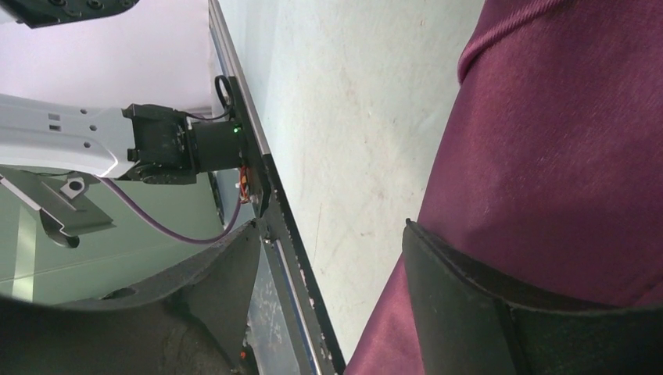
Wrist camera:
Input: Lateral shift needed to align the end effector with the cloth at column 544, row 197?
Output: right 5.9 cm
